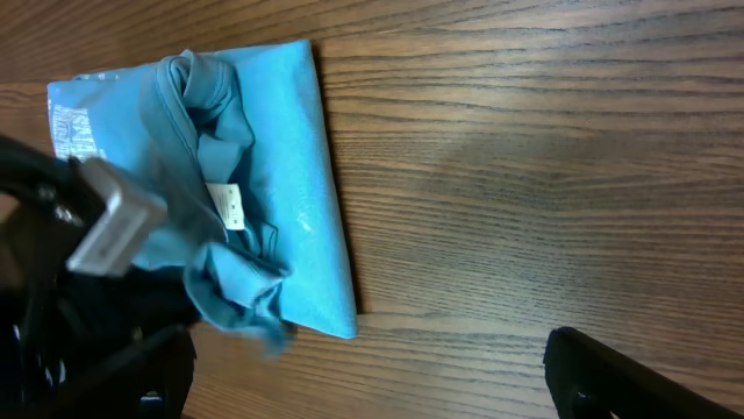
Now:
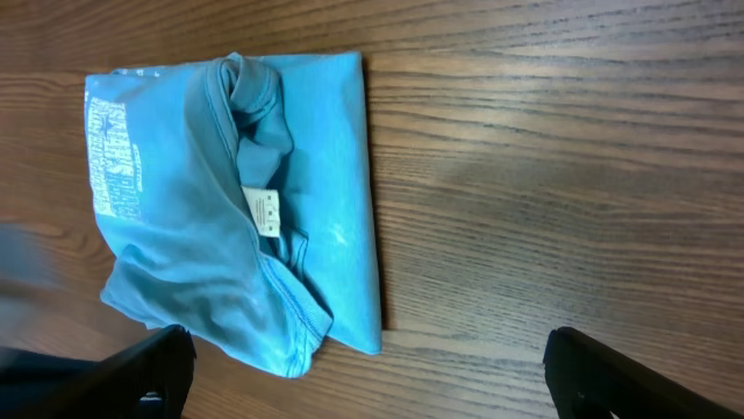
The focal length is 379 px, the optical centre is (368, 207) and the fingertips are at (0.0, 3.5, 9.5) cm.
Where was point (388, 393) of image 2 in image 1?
[371, 376]
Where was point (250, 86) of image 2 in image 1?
[203, 82]
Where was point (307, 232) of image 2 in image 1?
[276, 223]
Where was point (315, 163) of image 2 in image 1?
[274, 154]
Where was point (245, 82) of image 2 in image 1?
[197, 78]
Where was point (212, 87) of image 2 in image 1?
[163, 86]
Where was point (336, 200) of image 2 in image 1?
[298, 189]
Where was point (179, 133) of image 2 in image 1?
[139, 134]
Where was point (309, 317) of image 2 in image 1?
[284, 307]
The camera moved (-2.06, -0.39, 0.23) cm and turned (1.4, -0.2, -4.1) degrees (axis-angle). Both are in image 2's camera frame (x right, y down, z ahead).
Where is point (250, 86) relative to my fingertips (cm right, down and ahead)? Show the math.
Match in image 1: (203, 82)
Lens distortion: small
Without the rotation = (203, 82) rotated by (-1.4, 0.2, 4.1) degrees = (215, 81)
Disparity in x = 215 - 250 = -35 px
Pixels from centre = 215 - 368 = -153 px
Depth = (focal length * move right - pixels from centre * move ahead) / disparity = (379 * (-2.06) - (-153) * 0.23) / (-35) = (-780.74 - (-35.19)) / (-35) = -745.55 / (-35) = 21.3 cm
Right of the camera = (x - centre x) * depth / focal length = (250 - 368) * 21.3 / 379 = -6.6 cm
Down from the camera = (y - centre y) * depth / focal length = (86 - 207) * 21.3 / 379 = -6.8 cm
From the fingertips = (right, down, depth) - fingertips = (-6.6, -6.8, 21.3) - (0.0, 3.5, 9.5) = (-6.6, -10.3, 11.8) cm
If I closed now, would that point be between the fingertips? no
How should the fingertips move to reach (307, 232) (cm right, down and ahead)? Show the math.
Match in image 1: (276, 223)
Lens distortion: small
Without the rotation = (276, 223) rotated by (-1.4, 0.2, 4.1) degrees = (276, 226)
Disparity in x = 276 - 307 = -31 px
Pixels from centre = 276 - 368 = -92 px
Depth = (focal length * move right - pixels from centre * move ahead) / disparity = (379 * (-2.06) - (-92) * 0.23) / (-31) = (-780.74 - (-21.16)) / (-31) = -759.58 / (-31) = 24.5 cm
Right of the camera = (x - centre x) * depth / focal length = (307 - 368) * 24.5 / 379 = -3.9 cm
Down from the camera = (y - centre y) * depth / focal length = (232 - 207) * 24.5 / 379 = 1.6 cm
From the fingertips = (right, down, depth) - fingertips = (-3.9, 1.6, 24.5) - (0.0, 3.5, 9.5) = (-3.9, -1.9, 15.0) cm
If I closed now, would that point be between the fingertips? no
